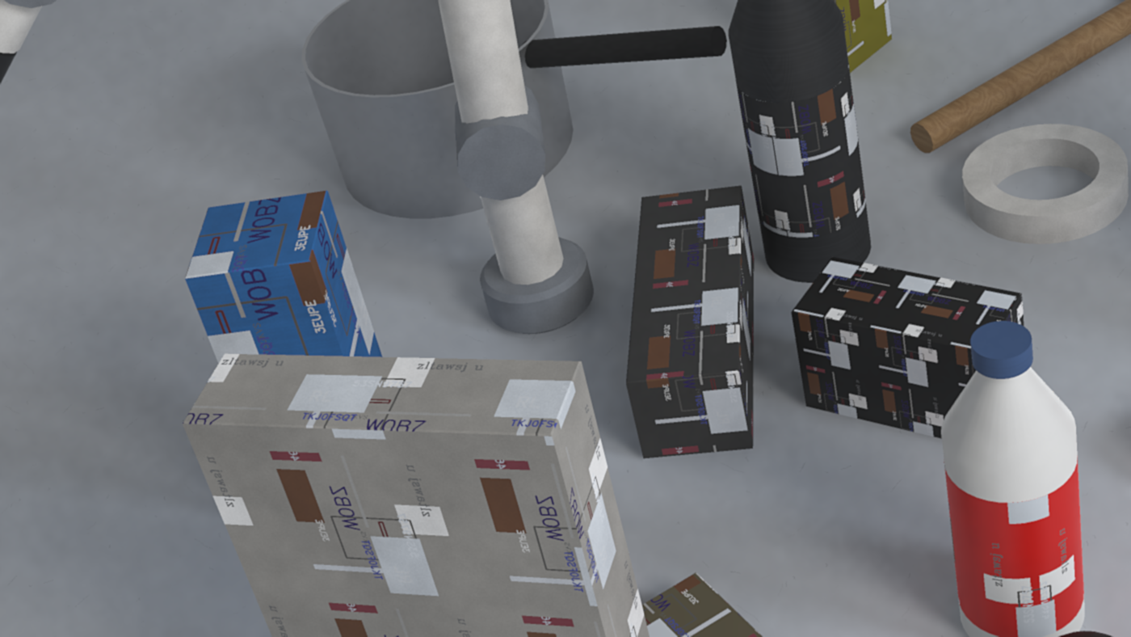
**Question:** Between the surface at 1,495 and the box @ 892,342, how far is it? Round it. Tell me briefly.
**Answer:** Close to 63 cm.

**Question:** Estimate the camera's range to the bottle @ 1013,495. Round it. Answer in a sentence.
**Answer:** The bottle @ 1013,495 sits about 98 cm away.

**Question:** Estimate how far from the lens the box @ 892,342 is. Round it. Answer in a sentence.
**Answer:** It's about 117 cm away.

**Question:** Depth-wise, the surface at 866,313 or the surface at 760,269: which comes first? Tell me briefly.
**Answer:** the surface at 866,313

**Question:** Determine whether the surface at 1,495 is located at a distance greater than 80 cm from the camera. Write 1 for yes and 0 for no.
**Answer:** 1

**Question:** When you look at this photo, can you tell me which of the two, the surface at 360,148 or the surface at 1097,429, is positioned farther away from the camera that took it? Tell me briefly.
**Answer:** Looks like the surface at 360,148.

**Question:** What is the depth value of the surface at 941,310? Round it. Answer in a sentence.
**Answer:** It's 118 cm away.

**Question:** how far the bottle @ 1013,495 from the surface at 941,310
Round it. Tell me briefly.
**Answer:** Roughly 22 cm in a straight line.

